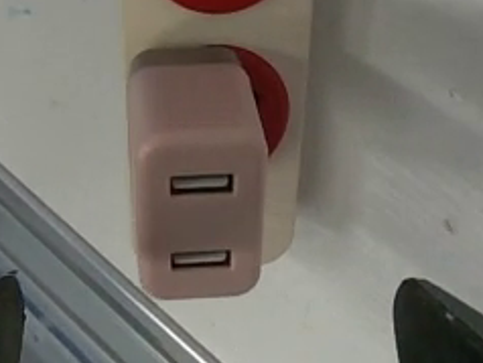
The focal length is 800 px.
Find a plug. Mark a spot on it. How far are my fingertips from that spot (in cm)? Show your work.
Where the fingertips would meet: at (207, 297), depth: about 14.9 cm
Plug: at (195, 132), depth: about 15.7 cm
Forward = object depth - fingertip depth = 15.7 - 14.9 = 0.8 cm
Right of the fingertips: about -0.2 cm
Down from the fingertips: about -3.1 cm
Distance = sqrt(forward^2 + right^2 + down^2) = sqrt(0.8^2 + (-0.2)^2 + (-3.1)^2) = 3.2 cm
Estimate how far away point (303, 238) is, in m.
0.25
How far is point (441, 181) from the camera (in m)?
0.21
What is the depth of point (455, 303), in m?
0.13
